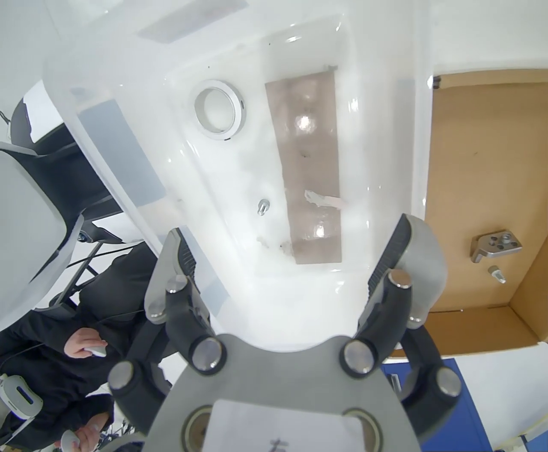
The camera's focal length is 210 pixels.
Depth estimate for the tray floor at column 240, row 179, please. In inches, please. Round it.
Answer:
9
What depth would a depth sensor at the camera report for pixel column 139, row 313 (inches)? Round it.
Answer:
32
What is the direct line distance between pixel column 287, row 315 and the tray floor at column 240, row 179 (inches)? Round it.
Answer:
10
